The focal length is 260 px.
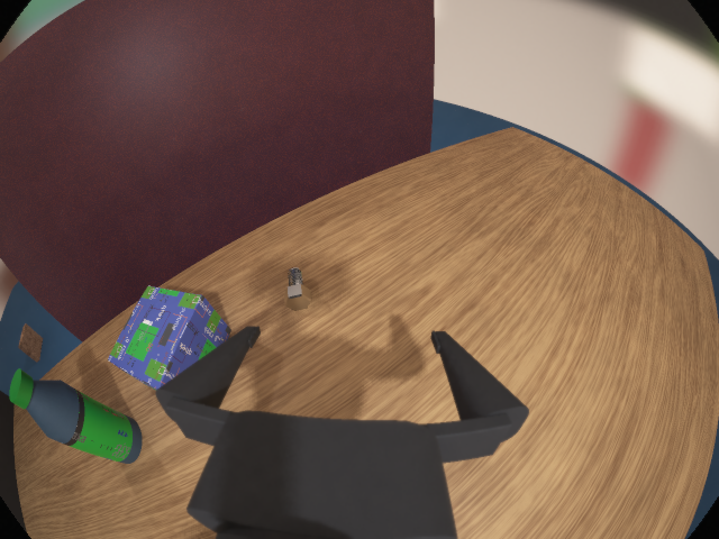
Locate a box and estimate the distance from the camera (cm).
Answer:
(167, 336), 18.3 cm

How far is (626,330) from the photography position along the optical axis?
20.6 centimetres

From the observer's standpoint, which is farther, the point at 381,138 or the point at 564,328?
the point at 381,138

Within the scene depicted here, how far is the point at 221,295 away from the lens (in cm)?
29.4

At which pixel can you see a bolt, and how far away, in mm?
(297,291), 259 mm

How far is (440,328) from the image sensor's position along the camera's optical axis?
0.247 metres

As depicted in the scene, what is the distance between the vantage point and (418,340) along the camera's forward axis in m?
0.241

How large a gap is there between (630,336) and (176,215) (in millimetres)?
941

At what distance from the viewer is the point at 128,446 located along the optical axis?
0.145 meters

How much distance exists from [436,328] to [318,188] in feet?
2.318

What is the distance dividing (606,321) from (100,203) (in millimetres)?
980

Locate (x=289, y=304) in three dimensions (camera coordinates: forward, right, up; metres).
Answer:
(0.262, -0.072, -0.036)

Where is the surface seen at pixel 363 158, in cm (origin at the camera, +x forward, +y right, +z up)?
(87.9, 1.4, 39.1)

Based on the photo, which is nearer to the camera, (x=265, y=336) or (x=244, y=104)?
(x=265, y=336)

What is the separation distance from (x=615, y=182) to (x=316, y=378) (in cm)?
86.0

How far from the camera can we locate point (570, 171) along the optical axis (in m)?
0.481

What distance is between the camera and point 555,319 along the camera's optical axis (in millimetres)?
236

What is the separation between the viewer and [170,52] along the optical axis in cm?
32.9
